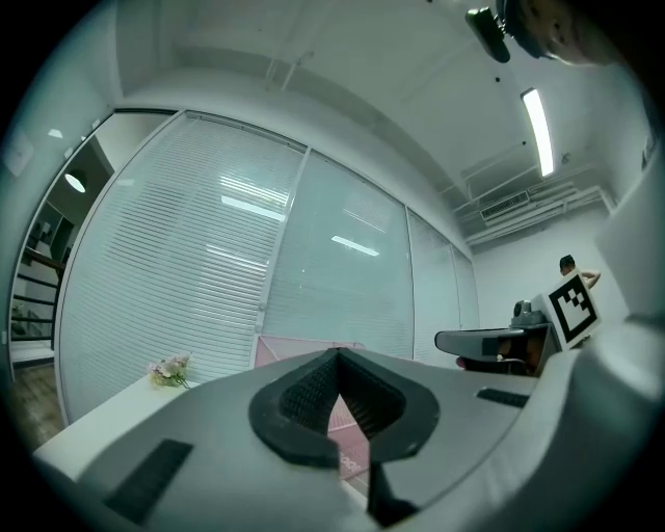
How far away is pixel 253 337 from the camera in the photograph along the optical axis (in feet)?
1.963

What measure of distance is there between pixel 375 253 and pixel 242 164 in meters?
1.038

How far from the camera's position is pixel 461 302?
1.655 meters

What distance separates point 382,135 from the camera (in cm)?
163.5

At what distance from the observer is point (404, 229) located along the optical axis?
1367 millimetres

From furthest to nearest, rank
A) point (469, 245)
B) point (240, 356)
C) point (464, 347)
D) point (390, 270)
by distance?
point (469, 245) > point (390, 270) > point (240, 356) > point (464, 347)

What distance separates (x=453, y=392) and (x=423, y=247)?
166.7cm

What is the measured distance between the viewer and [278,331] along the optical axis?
2.153 ft

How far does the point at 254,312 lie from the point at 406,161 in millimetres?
2547

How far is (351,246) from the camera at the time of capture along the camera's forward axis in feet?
3.242

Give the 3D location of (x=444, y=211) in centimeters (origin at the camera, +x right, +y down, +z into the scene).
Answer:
(167.1, -84.4, 202.4)

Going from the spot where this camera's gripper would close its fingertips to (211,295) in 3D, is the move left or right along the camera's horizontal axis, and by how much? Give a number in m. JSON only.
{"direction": "left", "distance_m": 0.525}

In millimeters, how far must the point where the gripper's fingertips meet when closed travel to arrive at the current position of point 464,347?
151

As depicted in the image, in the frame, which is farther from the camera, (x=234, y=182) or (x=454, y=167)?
(x=454, y=167)

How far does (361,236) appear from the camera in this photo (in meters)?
1.055

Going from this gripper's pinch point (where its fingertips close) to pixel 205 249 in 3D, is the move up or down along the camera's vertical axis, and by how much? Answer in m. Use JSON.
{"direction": "up", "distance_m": 0.130}

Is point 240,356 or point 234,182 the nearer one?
point 240,356

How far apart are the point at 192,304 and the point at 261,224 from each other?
19.22 inches

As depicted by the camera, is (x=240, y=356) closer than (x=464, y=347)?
No

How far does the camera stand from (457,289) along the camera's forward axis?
167.4 centimetres

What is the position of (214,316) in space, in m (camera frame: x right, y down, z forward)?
(-0.497, 0.206, 0.545)

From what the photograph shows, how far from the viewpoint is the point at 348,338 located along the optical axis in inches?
32.02

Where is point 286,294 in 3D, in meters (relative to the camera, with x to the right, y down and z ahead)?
(-0.226, 0.132, 0.719)

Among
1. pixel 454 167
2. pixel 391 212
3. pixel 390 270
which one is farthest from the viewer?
pixel 454 167

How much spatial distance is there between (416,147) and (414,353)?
2.397 meters

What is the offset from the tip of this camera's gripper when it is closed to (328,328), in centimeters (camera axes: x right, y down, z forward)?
(-3.5, 26.6, 66.4)

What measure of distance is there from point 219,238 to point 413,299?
133.6 centimetres
